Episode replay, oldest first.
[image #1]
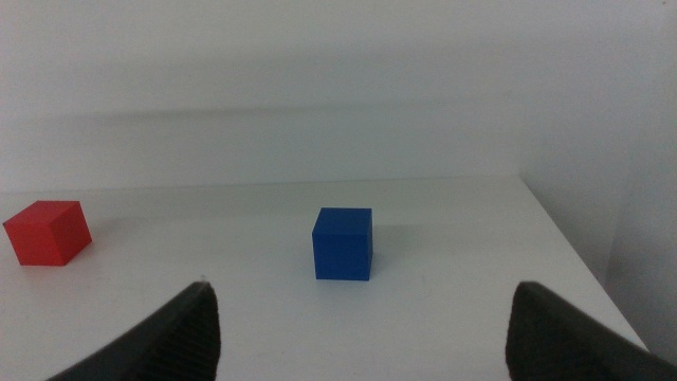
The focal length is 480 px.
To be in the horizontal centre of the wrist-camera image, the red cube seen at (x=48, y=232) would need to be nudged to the right.
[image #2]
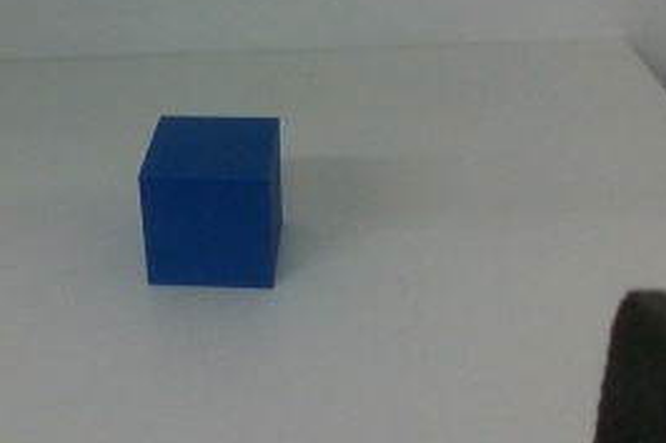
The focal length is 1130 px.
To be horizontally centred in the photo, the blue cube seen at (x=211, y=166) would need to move right.
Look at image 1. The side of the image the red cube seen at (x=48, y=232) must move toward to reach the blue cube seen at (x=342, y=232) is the right.
